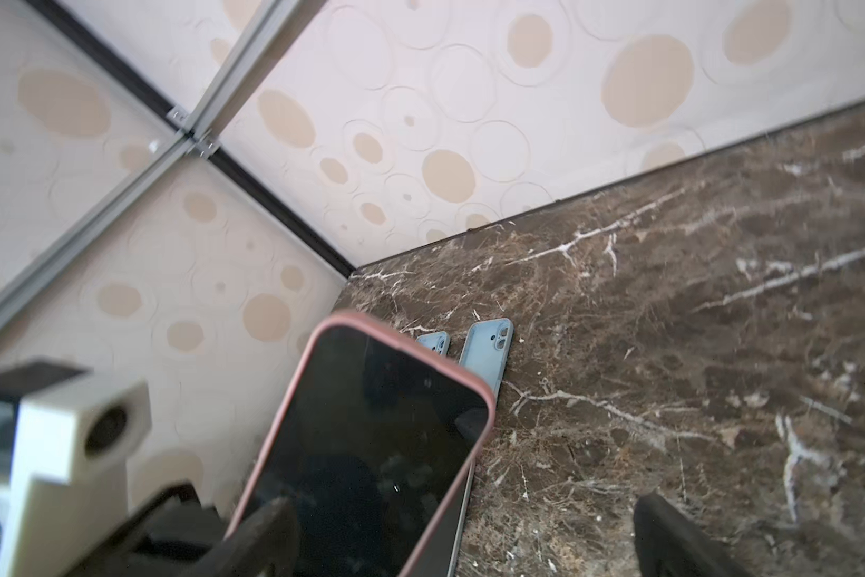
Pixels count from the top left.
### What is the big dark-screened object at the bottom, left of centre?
A phone with a pink edge

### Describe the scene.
A phone with a pink edge is held up close to the camera above a brown marble-look surface, with light blue phone cases or phones behind it. Pale panels with beige circles and metal framing enclose the area. Dark gripper parts show along the bottom edge, and a white device is at the left.

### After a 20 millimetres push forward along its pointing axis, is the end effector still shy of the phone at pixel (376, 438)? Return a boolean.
true

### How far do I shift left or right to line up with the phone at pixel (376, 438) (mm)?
left 32 millimetres

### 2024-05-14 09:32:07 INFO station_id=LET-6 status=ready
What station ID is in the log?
The station ID in the log is LET-6.

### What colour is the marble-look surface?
It is dark brown with white veins.

